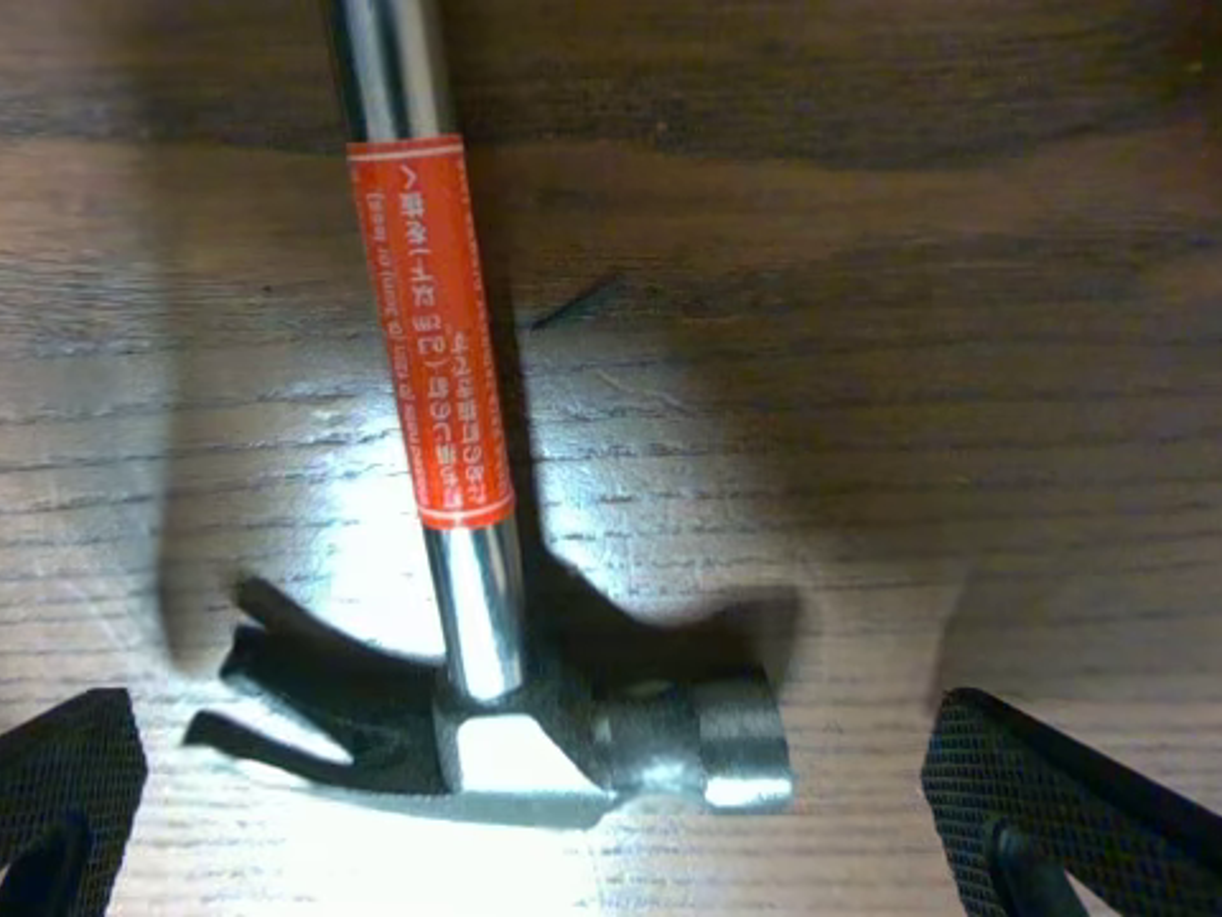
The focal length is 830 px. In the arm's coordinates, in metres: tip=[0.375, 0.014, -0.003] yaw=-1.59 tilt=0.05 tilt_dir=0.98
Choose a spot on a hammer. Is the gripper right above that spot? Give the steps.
Hammer: pixel (502, 742)
Spot straight below the gripper: (525, 758)
Gap right in the picture ≈ -0.003 m
Gap up in the picture ≈ 0.006 m
Picture right, in the arm's axes = (cos(yaw), sin(yaw)) = (cos(-1.59), sin(-1.59)) = (-0.019, -1.000)
Picture up, in the arm's axes = (-sin(yaw), cos(yaw)) = (1.000, -0.019)
Move = gap right · picture right + gap up · picture up = -0.003 · (-0.019, -1.000) + 0.006 · (1.000, -0.019) = (0.006, 0.003) m
Goal = tip + move = (0.375, 0.014) + (0.006, 0.003) = (0.381, 0.017) m
Length of the move = √(0.006² + 0.003²) = 0.007 m
Lined up (within 0.02 m)? 0.007 < 0.02, so yes
